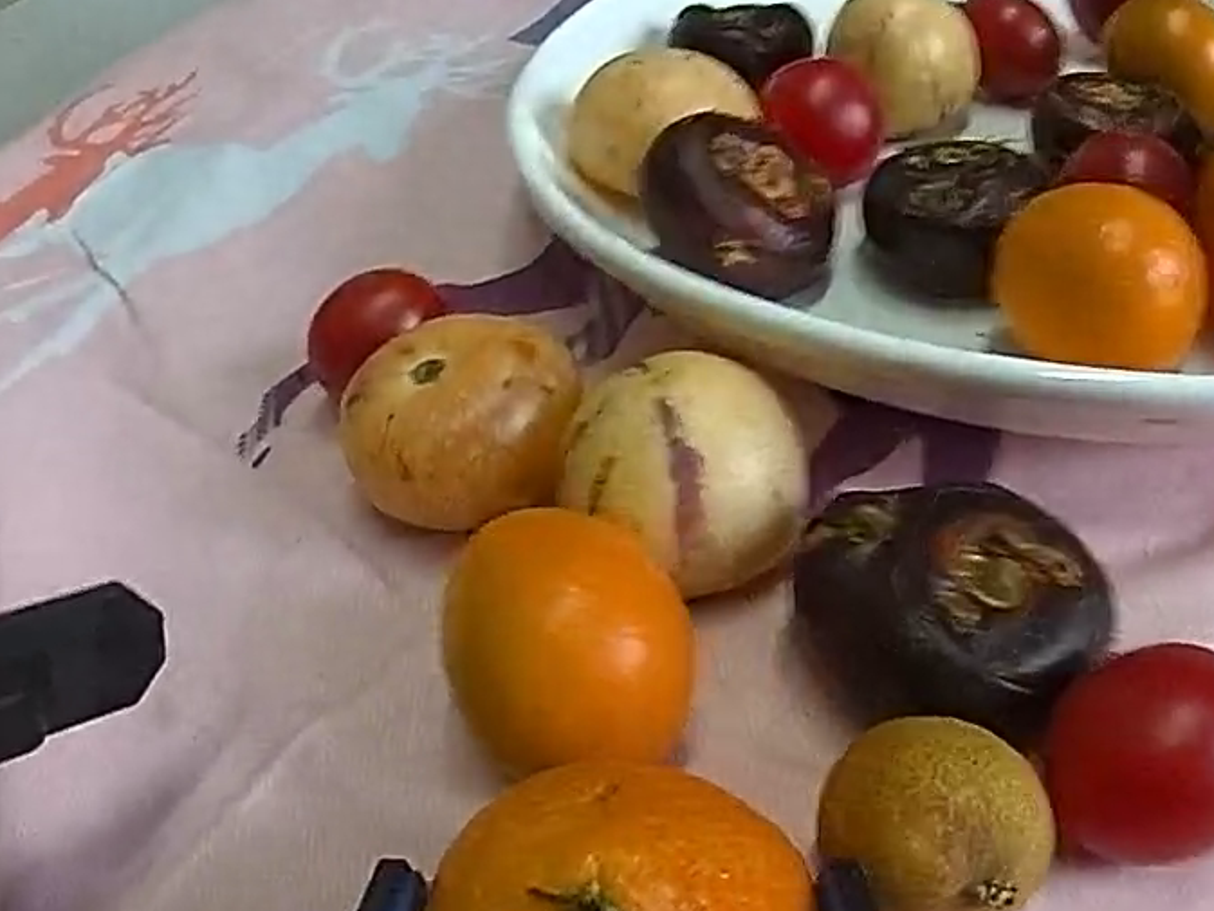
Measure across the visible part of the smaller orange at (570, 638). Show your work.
Real span ≈ 3.4 cm
Edges: (443, 652), (693, 626)
Apparent span = √((693 − 443)² + (652 − 626)²) = 251 px
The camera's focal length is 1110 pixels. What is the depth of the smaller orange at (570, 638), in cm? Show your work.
Depth = focal length × real span ÷ apparent span = 1110 × 3.4 ÷ 251 = 15.0 cm
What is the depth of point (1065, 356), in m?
0.175
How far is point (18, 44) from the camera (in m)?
1.069
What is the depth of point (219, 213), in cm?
29.9
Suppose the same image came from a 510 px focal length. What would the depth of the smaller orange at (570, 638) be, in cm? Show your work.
Depth = focal length × real span ÷ apparent span = 510 × 3.4 ÷ 251 = 6.9 cm
